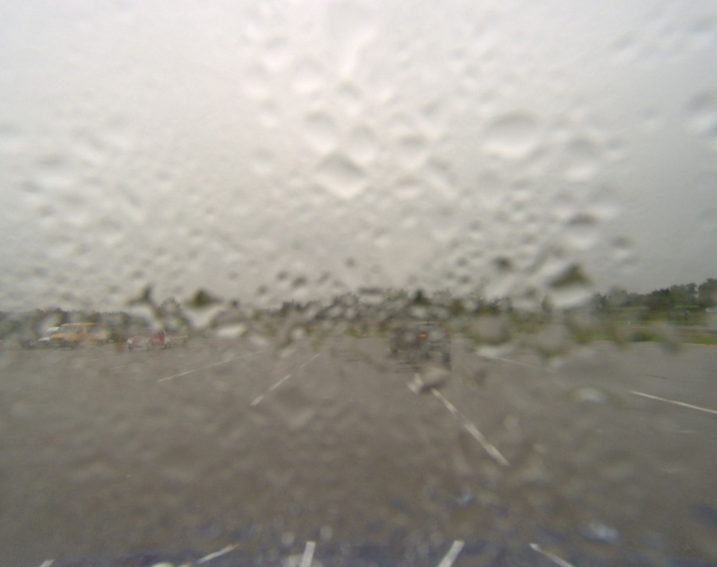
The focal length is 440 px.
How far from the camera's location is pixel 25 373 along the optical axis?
582 inches

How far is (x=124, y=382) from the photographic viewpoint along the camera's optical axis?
11972mm

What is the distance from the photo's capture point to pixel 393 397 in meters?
9.21

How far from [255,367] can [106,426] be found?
8.96 m

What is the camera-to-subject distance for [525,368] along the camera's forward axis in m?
14.0

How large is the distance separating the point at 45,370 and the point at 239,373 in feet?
28.3

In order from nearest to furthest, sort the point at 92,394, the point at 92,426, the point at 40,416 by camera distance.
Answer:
the point at 92,426, the point at 40,416, the point at 92,394

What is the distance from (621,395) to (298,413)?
6411mm

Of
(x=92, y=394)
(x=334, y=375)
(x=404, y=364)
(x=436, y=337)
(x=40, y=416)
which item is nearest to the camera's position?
(x=40, y=416)

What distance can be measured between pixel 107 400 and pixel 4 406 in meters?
2.12

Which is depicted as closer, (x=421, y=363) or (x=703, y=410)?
(x=703, y=410)

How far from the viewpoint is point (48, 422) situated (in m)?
7.00

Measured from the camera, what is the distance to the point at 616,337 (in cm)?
2492

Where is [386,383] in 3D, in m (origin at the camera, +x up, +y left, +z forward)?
(-2.53, -0.63, 11.00)

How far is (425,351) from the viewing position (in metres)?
18.1

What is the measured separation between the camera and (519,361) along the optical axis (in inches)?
631

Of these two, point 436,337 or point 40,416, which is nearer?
point 40,416

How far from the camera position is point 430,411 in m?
7.73

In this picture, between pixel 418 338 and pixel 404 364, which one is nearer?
pixel 404 364

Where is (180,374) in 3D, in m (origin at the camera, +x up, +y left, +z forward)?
(-2.99, 5.95, 13.70)

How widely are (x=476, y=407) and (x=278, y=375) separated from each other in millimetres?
6896

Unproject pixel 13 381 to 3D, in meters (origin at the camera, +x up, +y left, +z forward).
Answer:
(-3.07, 11.08, 12.62)

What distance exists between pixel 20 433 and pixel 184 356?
15941mm
